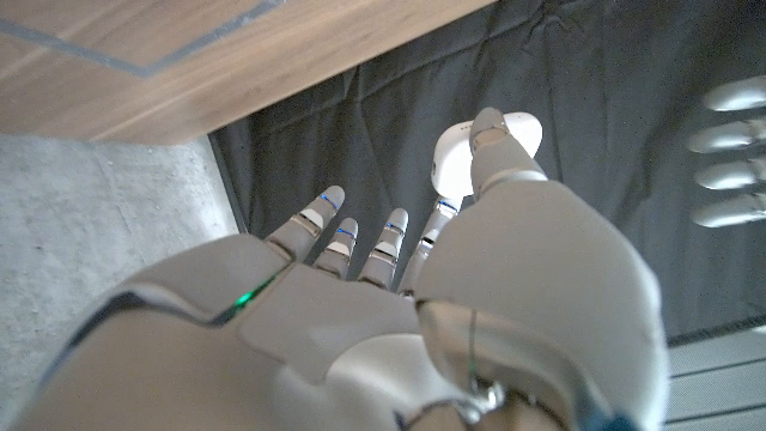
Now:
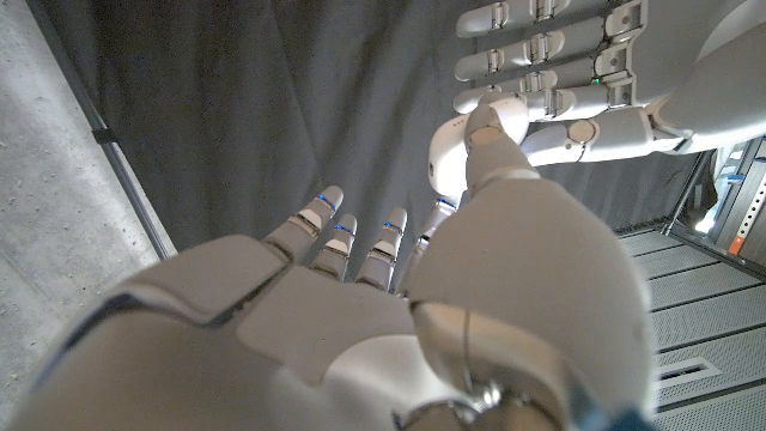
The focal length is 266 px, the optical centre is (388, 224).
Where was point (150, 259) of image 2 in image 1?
hidden
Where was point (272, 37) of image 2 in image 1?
[367, 154]
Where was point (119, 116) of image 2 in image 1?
[259, 230]
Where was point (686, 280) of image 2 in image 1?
out of view
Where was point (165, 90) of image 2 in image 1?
[291, 206]
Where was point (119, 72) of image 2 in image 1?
[262, 198]
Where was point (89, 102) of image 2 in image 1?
[242, 222]
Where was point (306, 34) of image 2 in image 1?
[394, 146]
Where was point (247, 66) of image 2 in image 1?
[348, 179]
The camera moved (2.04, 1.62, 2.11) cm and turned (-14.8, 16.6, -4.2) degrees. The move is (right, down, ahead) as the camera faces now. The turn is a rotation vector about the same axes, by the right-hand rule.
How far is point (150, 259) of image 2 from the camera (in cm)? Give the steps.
In image 1: hidden, so can't triangulate
Estimated depth ~ 65.1 cm
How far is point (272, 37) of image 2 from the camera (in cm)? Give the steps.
In image 1: (367, 154)
Lens distortion: small, but non-square pixels can throw off triangulation
Estimated depth ~ 49.4 cm
